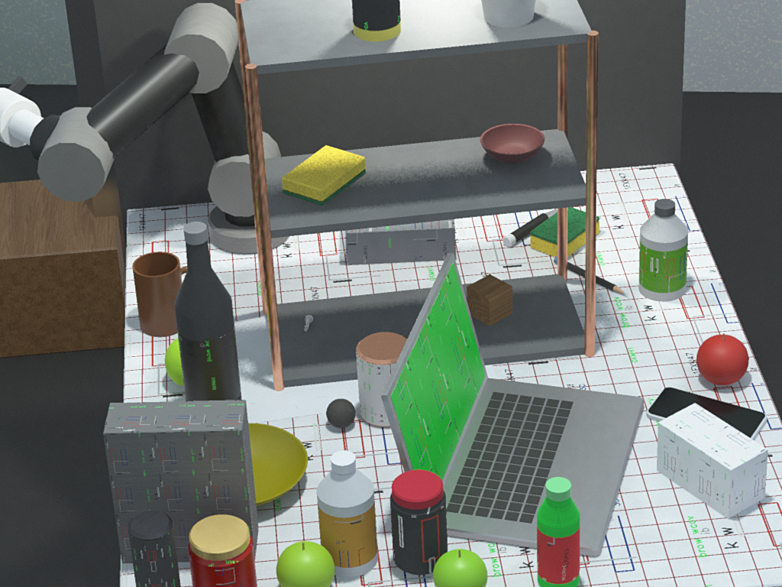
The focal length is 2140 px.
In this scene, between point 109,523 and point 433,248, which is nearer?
point 433,248

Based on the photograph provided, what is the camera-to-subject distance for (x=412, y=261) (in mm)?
3224

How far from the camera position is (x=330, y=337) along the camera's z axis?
3043mm

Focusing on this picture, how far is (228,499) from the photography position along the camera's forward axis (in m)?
2.605

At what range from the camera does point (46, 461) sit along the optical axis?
4212 millimetres

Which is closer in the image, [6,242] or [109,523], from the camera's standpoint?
[109,523]

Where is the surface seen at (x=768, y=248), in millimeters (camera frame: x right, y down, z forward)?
(840, -101, 4756)

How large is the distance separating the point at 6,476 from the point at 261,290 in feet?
4.153

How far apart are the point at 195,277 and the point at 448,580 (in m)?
0.537

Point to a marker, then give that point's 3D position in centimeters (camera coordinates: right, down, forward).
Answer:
(526, 228), at (20.7, -9.8, 326.3)

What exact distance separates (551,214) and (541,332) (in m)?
0.326

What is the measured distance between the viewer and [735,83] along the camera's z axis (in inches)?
211.25

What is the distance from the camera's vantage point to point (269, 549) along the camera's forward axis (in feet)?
8.778

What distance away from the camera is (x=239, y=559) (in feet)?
8.296

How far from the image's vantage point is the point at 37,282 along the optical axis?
4.426m

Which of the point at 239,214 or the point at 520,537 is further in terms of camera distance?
the point at 239,214

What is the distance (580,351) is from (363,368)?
1.123 feet

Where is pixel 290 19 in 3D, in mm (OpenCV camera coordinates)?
(-132, -359, 2802)
